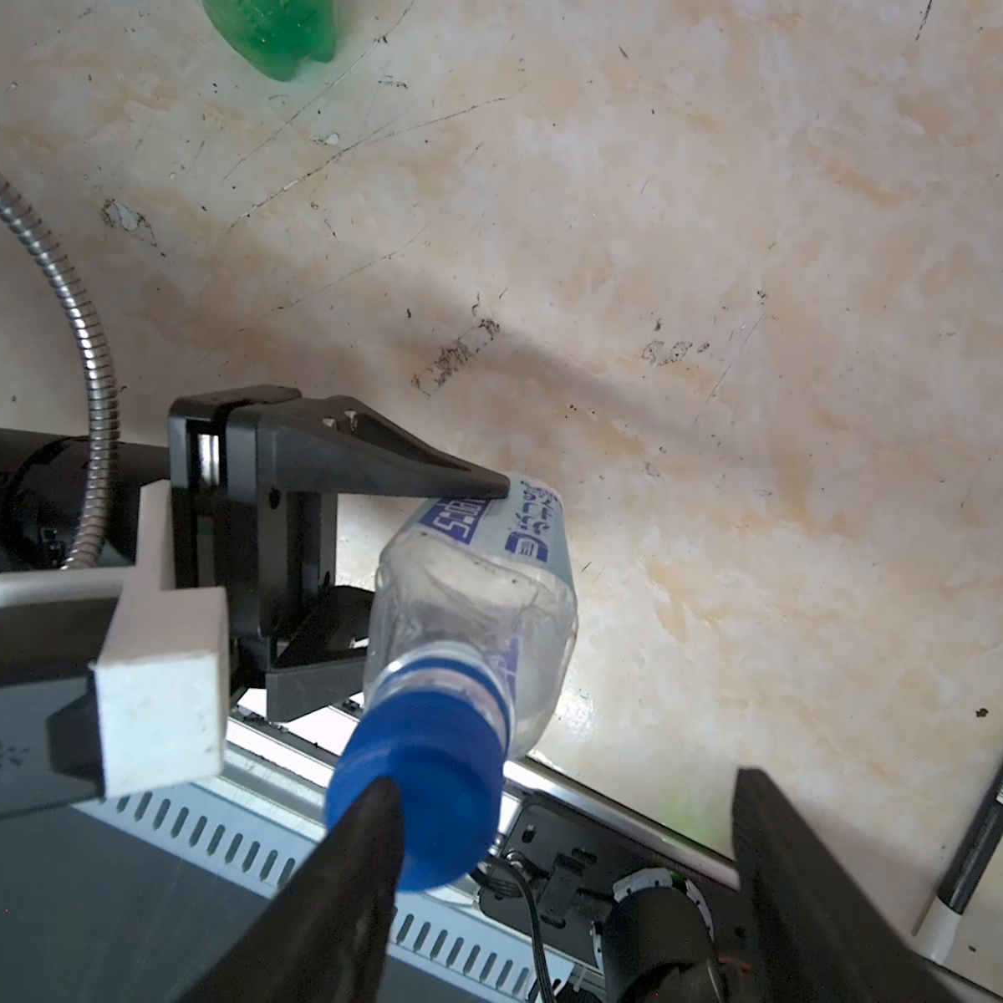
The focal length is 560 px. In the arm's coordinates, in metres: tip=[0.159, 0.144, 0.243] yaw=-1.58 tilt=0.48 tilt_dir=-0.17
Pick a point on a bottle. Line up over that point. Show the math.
Bottle: at (473, 614)
Spot straight below the gripper: (555, 688)
Offset right in the image: about -0.022 m
Offset up in the image: about 0.021 m
Image right, in the arm's axes = (cos(yaw), sin(yaw)) = (cos(-1.58), sin(-1.58)) = (-0.009, -1.000)
Image up, in the arm's axes = (-sin(yaw), cos(yaw)) = (1.000, -0.009)
Move = offset right * image right + offset up * image up = -0.022 * (-0.009, -1.000) + 0.021 * (1.000, -0.009) = (0.021, 0.022) m
Target = tip + move = (0.159, 0.144) + (0.021, 0.022) = (0.180, 0.166) m
Distance to move = sqrt(0.021^2 + 0.022^2) = 0.030 m
Lined up before moving (within 0.02 m)? 0.030 >= 0.02, so no
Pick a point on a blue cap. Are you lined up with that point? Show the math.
Blue cap: at (423, 740)
Spot straight below the gripper: (555, 688)
Offset right in the image: about -0.026 m
Offset up in the image: about 0.010 m, ignoring height (the point only appears below the landing spot because of the viewpoint)
Image right, in the arm's axes = (cos(yaw), sin(yaw)) = (cos(-1.58), sin(-1.58)) = (-0.009, -1.000)
Image up, in the arm's axes = (-sin(yaw), cos(yaw)) = (1.000, -0.009)
Move = offset right * image right + offset up * image up = -0.026 * (-0.009, -1.000) + 0.010 * (1.000, -0.009) = (0.010, 0.026) m
Target = tip + move = (0.159, 0.144) + (0.010, 0.026) = (0.169, 0.170) m
Distance to move = sqrt(0.010^2 + 0.026^2) = 0.028 m
Lined up (within 0.02 m)? 0.028 >= 0.02, so no
